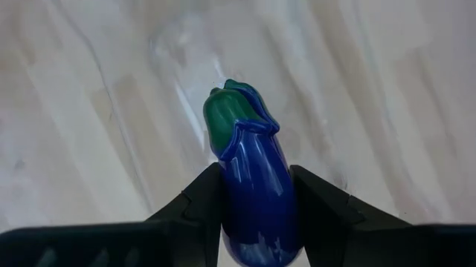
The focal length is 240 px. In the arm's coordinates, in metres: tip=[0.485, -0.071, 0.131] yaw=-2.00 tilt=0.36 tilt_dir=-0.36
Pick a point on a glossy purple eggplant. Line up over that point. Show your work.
Glossy purple eggplant: at (256, 194)
Going straight down, the gripper lands at: (262, 177)
Error right in the picture: about -0.003 m
Error up in the picture: about -0.003 m
Picture right, in the arm's axes = (cos(yaw), sin(yaw)) = (cos(-2.00), sin(-2.00)) = (-0.416, -0.909)
Picture up, in the arm's axes = (-sin(yaw), cos(yaw)) = (0.909, -0.416)
Move = error right * picture right + error up * picture up = -0.003 * (-0.416, -0.909) + (-0.003) * (0.909, -0.416) = (-0.001, 0.004) m
Target = tip + move = (0.485, -0.071) + (-0.001, 0.004) = (0.484, -0.067) m
Length of the move = sqrt((-0.001)^2 + 0.004^2) = 0.004 m
Lined up before moving (within 0.02 m)? 0.004 < 0.02, so yes
